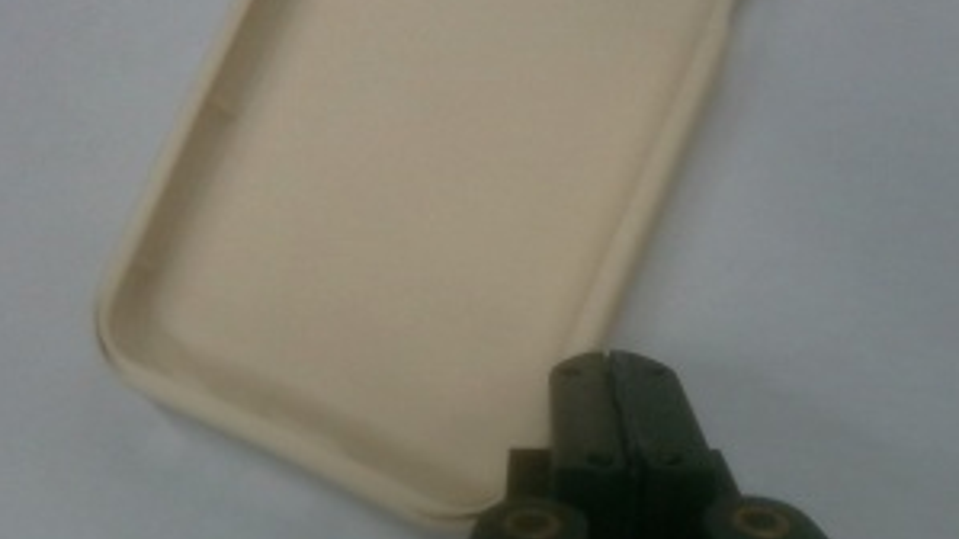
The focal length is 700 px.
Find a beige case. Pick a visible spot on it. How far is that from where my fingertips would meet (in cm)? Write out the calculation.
Where the fingertips would meet: at (598, 416), depth ≈ 11.2 cm
Beige case: at (392, 226), depth ≈ 12.1 cm
Ahead = object depth - fingertip depth = 12.1 - 11.2 = 0.9 cm
Right of the fingertips ≈ -3.5 cm
Down from the fingertips ≈ -3.2 cm
Distance = √(ahead² + right² + down²) = √(0.9² + (-3.5)² + (-3.2)²) = 4.8 cm
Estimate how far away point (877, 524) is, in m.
0.11
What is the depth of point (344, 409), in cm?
11.7
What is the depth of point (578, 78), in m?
0.12
